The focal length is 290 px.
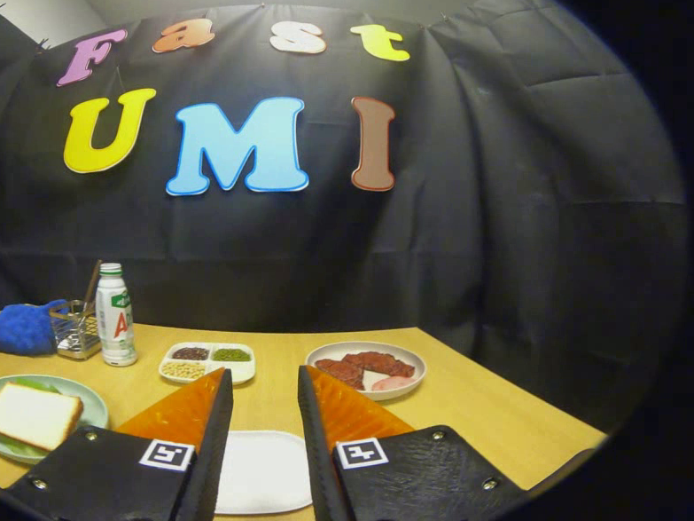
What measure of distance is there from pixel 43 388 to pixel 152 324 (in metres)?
0.438

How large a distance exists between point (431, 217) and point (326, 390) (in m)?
0.753

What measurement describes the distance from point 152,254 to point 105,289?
0.931ft

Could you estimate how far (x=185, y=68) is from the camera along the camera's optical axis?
599mm

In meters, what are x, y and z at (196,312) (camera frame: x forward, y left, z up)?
(0.641, 0.367, -0.154)

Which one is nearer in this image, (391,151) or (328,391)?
(328,391)

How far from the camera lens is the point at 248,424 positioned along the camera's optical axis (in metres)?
0.295

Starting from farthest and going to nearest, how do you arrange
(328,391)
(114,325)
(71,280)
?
(71,280) → (114,325) → (328,391)

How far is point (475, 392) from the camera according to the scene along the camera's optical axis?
15.63 inches

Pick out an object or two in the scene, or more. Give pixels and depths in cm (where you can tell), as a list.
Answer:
- white tray [261, 470]: 20.6 cm
- meat plate [371, 367]: 47.9 cm
- bread slice [32, 415]
- sectioned dish [208, 362]: 43.1 cm
- green plate [91, 408]: 20.2 cm
- wooden table [474, 405]: 35.7 cm

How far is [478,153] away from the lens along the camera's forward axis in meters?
0.818

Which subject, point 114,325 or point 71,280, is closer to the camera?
point 114,325

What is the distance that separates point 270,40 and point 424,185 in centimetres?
72.8

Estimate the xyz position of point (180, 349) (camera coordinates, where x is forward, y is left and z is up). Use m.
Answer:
(0.469, 0.310, -0.203)

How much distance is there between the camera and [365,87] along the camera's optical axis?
73.9cm

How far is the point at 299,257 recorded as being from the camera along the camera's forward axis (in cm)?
71.1

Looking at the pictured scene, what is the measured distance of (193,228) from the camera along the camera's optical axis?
0.627m

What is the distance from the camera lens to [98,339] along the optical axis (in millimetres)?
382
